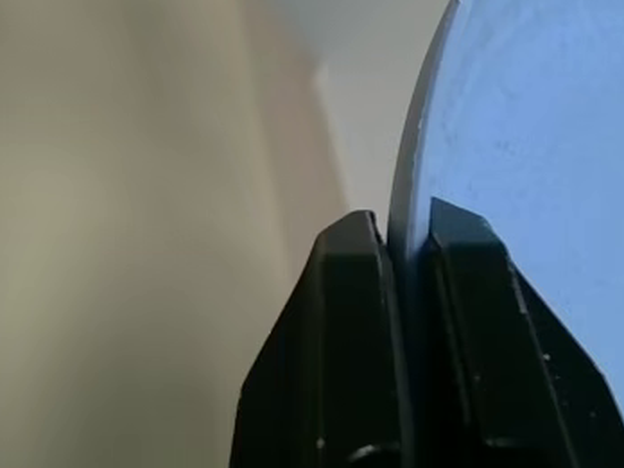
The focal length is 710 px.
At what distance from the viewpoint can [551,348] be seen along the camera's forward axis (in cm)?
6.8

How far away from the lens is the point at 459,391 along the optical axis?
0.065 m

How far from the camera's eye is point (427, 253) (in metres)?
0.079

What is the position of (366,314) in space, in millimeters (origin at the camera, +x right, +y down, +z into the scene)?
(5, 8, 69)

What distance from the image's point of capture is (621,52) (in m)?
0.146

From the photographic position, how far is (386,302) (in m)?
0.071

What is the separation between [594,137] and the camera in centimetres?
13.8

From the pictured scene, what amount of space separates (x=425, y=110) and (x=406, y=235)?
0.016 metres

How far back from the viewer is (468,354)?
0.219ft

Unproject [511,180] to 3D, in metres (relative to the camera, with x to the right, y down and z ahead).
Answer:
(0.035, -0.010, 0.124)

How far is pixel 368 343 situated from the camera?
6.7 cm

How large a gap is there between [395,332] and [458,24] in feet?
0.149

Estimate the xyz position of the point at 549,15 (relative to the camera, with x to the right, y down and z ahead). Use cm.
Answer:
(4.6, -4.2, 13.4)

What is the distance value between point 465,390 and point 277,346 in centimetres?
1.9

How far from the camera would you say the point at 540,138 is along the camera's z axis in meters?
0.130
